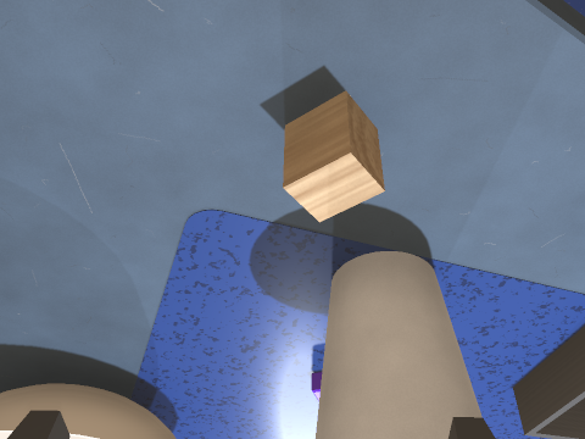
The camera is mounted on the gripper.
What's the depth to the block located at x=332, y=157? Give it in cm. 23.4 cm
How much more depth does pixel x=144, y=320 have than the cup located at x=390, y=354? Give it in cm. 10.4 cm
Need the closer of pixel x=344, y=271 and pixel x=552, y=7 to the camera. pixel x=552, y=7
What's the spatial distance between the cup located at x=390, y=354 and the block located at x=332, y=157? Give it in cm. 10.2 cm
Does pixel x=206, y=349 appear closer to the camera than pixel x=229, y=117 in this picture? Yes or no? no
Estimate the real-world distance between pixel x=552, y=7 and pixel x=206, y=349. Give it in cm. 29.1 cm
